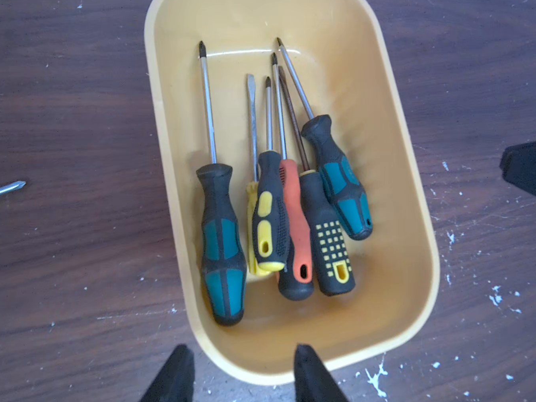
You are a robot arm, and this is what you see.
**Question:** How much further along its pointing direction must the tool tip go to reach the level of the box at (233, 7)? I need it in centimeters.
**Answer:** 18.7 centimeters

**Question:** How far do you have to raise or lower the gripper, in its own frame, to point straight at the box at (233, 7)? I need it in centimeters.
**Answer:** up: 11.6 centimeters

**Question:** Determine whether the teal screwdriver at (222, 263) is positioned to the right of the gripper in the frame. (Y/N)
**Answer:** N

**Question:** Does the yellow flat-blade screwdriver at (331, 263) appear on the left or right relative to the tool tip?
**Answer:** right

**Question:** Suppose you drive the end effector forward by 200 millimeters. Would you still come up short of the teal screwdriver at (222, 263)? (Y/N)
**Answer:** N

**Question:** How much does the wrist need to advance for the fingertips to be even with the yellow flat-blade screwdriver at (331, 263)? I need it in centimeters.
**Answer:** 9.5 centimeters

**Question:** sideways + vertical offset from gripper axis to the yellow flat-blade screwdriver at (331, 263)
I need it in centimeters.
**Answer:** right: 6.8 centimeters; down: 4.4 centimeters

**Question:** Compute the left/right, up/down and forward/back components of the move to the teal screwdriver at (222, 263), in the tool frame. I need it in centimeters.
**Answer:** left: 1.2 centimeters; down: 3.2 centimeters; forward: 8.1 centimeters

